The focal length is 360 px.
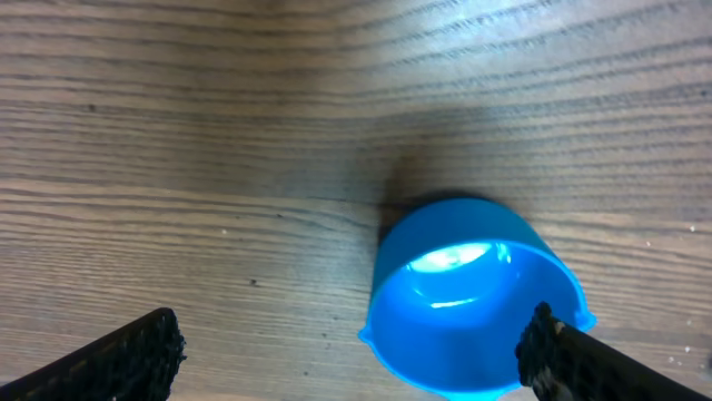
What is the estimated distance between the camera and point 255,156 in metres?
0.169

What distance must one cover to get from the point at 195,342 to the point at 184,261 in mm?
66

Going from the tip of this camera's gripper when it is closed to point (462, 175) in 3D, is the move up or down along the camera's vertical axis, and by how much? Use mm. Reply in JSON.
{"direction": "up", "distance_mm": 46}

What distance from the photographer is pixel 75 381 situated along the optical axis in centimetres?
6.2

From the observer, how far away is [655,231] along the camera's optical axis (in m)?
0.175

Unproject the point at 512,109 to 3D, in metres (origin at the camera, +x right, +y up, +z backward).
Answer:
(0.066, 0.039, -0.152)

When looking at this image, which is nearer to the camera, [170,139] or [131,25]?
[131,25]

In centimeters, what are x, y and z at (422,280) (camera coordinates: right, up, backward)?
(3.5, -4.2, -19.5)

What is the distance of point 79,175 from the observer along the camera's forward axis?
17.9cm

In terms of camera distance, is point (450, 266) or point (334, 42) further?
point (450, 266)

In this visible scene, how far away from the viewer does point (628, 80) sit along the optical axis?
0.474 ft

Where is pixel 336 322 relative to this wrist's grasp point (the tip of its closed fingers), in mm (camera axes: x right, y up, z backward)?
(-12, -38, -120)

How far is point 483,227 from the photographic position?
13.7 cm

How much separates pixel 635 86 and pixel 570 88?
2.6 centimetres

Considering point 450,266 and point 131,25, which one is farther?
point 450,266

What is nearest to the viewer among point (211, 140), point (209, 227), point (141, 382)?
point (141, 382)

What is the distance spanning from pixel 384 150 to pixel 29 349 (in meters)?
0.279

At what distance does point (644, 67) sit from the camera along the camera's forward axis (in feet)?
0.465

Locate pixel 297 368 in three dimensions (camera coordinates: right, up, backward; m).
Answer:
(-0.039, -0.110, -0.237)

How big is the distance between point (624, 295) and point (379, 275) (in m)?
0.145

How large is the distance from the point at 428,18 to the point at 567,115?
0.235 feet

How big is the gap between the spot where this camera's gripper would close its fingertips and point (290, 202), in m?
0.096

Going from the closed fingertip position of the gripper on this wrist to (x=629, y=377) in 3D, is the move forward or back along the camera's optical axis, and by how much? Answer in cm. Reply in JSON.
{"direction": "back", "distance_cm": 3.3}

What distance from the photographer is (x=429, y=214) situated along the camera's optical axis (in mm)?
159

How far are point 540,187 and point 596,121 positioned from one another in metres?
0.036

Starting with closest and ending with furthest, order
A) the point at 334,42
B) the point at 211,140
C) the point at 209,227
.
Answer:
the point at 334,42 < the point at 211,140 < the point at 209,227

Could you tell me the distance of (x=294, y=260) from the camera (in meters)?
0.196
